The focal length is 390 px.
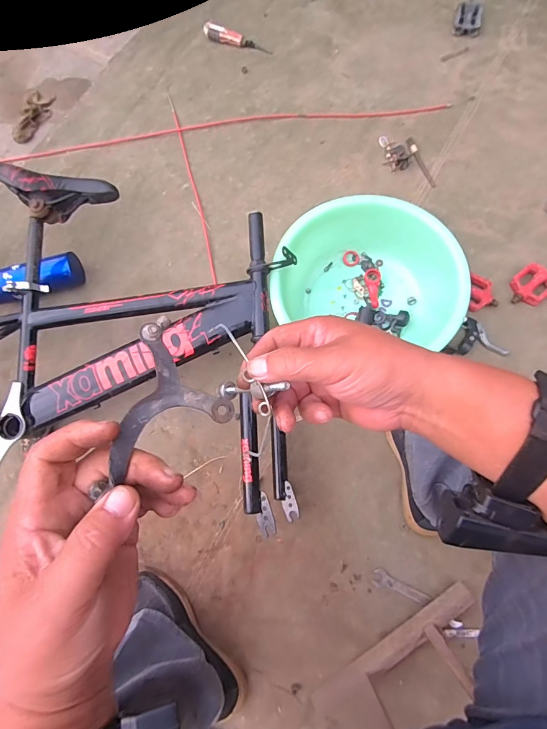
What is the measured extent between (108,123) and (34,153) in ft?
0.630

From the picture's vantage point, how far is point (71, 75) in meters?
1.007

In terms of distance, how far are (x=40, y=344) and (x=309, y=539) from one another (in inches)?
26.38

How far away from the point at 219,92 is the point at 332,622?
119.3 centimetres

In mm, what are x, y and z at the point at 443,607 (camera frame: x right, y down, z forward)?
(286, 408, 659)

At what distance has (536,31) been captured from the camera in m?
1.037

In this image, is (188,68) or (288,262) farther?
(188,68)

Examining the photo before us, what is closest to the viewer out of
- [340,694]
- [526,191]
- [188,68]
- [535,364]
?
[340,694]

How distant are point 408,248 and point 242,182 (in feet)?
1.369

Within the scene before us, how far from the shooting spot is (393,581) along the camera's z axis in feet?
2.279

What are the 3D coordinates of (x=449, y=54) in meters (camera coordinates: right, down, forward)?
(0.455, -0.803, 1.015)

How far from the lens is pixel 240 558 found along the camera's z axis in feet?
2.366

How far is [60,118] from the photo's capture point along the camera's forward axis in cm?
97.2

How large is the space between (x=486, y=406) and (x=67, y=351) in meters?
0.818

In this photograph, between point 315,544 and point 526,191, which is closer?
point 315,544

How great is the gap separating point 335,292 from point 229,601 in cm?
63.6

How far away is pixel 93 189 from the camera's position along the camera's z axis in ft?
2.434

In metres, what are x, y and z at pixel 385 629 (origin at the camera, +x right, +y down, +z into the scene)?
(0.192, 0.454, 0.673)

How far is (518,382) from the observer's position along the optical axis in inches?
10.00

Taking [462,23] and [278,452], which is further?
[462,23]

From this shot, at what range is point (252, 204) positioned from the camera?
912 millimetres

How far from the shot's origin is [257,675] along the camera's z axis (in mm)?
666

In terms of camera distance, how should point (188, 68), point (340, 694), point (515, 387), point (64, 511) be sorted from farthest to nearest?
point (188, 68) → point (340, 694) → point (515, 387) → point (64, 511)
